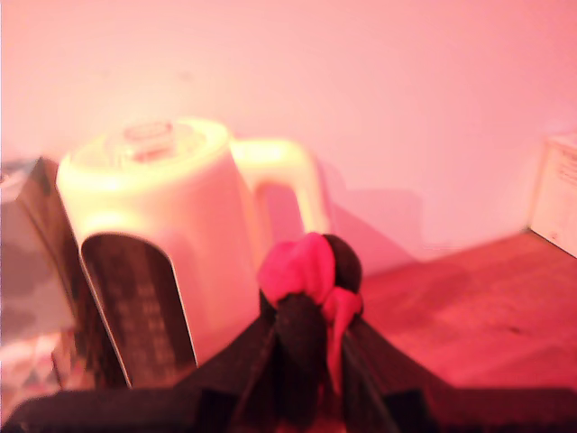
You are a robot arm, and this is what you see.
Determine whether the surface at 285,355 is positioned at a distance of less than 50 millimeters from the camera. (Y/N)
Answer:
N
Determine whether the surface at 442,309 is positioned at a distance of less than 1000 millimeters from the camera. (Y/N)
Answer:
Y
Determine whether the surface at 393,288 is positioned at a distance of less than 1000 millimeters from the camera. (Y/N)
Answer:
Y
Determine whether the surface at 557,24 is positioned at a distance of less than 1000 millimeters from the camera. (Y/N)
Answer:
Y
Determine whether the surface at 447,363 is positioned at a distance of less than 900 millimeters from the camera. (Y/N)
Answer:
Y
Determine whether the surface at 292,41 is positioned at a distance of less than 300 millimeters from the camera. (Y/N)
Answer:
N
